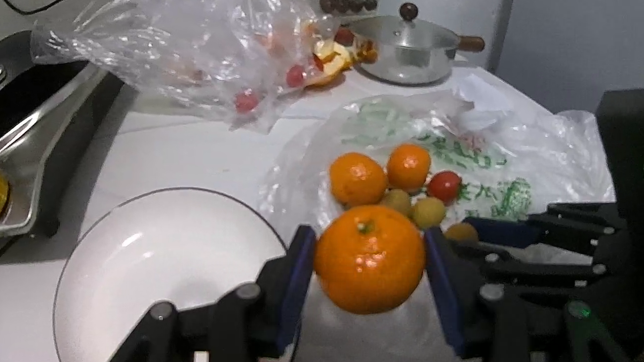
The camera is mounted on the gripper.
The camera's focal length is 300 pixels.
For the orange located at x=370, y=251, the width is 1.7 inches.
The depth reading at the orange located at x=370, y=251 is 4.0 inches.
